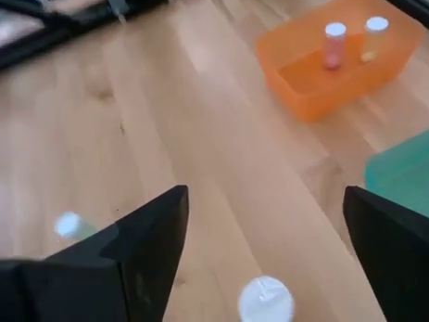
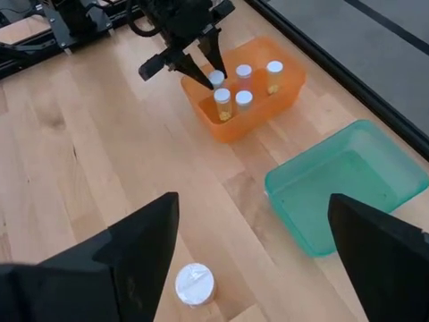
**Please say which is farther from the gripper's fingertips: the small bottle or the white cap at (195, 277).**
The small bottle.

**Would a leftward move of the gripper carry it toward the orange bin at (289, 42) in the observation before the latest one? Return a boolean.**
False

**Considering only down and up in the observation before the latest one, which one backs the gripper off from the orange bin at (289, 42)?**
Down.

